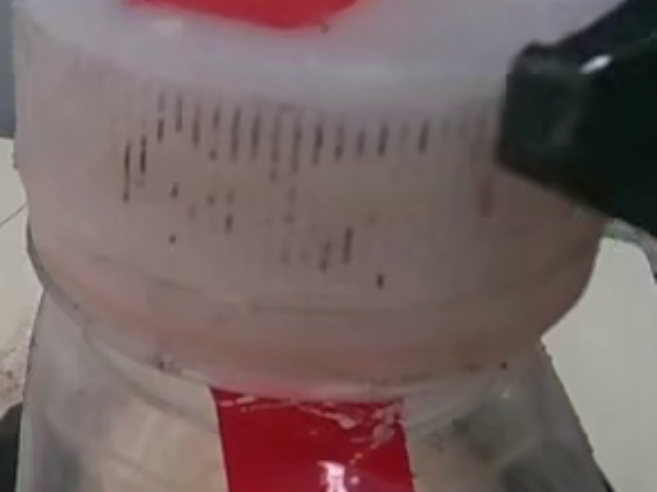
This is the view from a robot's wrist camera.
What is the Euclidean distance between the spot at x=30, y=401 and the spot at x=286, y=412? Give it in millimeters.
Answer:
21
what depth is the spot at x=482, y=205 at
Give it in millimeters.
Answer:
61
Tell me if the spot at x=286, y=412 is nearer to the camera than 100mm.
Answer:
Yes.
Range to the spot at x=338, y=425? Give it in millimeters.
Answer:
59
